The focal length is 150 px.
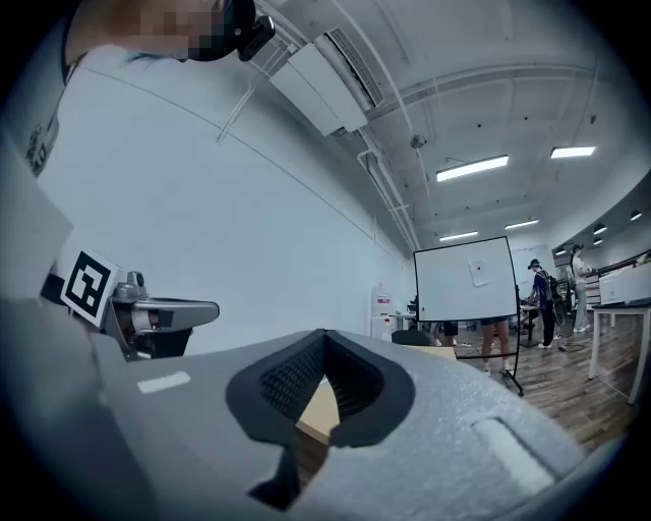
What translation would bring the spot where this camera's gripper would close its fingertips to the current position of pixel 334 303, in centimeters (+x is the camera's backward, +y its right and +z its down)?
(-135.8, 7.2, 39.9)

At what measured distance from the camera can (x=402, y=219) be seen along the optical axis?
294.9cm

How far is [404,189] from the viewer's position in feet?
10.43

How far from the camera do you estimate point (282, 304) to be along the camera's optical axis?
1.00 m

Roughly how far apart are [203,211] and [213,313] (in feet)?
2.60

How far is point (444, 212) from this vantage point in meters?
3.76

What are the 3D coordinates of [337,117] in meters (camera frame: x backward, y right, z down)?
(-1.227, 0.097, -1.410)

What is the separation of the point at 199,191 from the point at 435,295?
2284 mm

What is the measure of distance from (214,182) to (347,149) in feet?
6.66

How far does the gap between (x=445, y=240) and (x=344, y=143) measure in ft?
15.06

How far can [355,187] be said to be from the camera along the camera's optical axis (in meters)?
2.34

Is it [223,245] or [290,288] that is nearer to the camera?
[223,245]

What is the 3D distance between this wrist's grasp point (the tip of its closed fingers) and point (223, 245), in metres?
0.87

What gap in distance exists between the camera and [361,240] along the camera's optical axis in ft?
7.15

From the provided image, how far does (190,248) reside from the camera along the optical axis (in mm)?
610

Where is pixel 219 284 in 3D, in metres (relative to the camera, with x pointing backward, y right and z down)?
(-0.705, -0.570, 0.141)

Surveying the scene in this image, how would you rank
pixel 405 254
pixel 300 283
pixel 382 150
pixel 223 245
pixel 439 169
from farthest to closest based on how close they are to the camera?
pixel 405 254 → pixel 439 169 → pixel 382 150 → pixel 300 283 → pixel 223 245

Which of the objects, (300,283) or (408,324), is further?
(408,324)

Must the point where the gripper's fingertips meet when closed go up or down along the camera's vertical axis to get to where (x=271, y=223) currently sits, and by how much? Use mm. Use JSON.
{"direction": "up", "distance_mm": 293}

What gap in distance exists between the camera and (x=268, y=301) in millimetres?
921

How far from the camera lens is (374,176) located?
1887 millimetres

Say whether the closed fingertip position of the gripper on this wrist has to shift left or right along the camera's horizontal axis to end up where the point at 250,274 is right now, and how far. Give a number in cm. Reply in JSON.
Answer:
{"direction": "left", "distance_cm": 45.2}

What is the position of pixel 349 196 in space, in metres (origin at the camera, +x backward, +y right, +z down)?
(-2.115, 0.315, -0.875)

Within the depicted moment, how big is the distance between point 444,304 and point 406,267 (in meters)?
3.51

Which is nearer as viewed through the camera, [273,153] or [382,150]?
[273,153]

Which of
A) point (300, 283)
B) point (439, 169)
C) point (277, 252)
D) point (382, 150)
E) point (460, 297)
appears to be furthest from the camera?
point (439, 169)

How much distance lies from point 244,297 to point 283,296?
276mm
